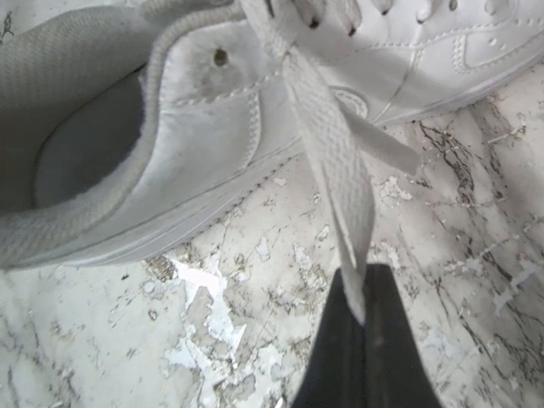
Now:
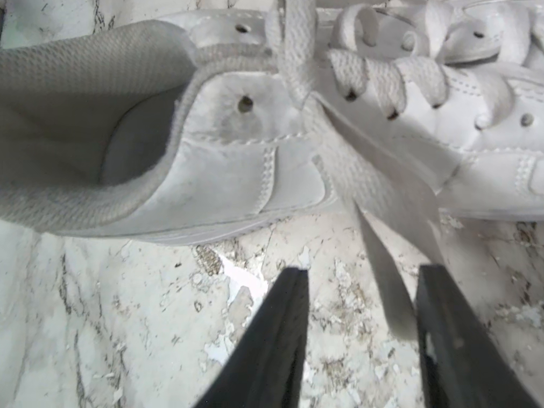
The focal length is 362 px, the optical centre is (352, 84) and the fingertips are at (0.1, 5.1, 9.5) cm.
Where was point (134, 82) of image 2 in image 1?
[58, 91]
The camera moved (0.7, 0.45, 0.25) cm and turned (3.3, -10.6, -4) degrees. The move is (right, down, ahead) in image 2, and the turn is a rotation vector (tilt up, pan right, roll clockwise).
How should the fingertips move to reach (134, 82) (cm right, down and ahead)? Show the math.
Match in image 1: (58, 91)
Lens distortion: small
Without the rotation = (58, 91) rotated by (-3.3, 10.6, 4) degrees = (155, 94)
Shift in x = 155 - 134 = 21 px
Pixels from centre = 155 - 352 = -197 px
Depth = (focal length * move right - pixels from centre * move ahead) / shift = (362 * 0.7 - (-197) * 0.25) / 21 = (253.4 - (-49.25)) / 21 = 302.65 / 21 = 14.4 cm
Right of the camera = (x - centre x) * depth / focal length = (134 - 352) * 14.4 / 362 = -8.7 cm
Down from the camera = (y - centre y) * depth / focal length = (82 - 84) * 14.4 / 362 = -0.1 cm
From the fingertips = (right, down, depth) - fingertips = (-8.7, -0.1, 14.4) - (0.1, 5.1, 9.5) = (-8.8, -5.2, 4.9) cm
Is that point where the fingertips would close? no
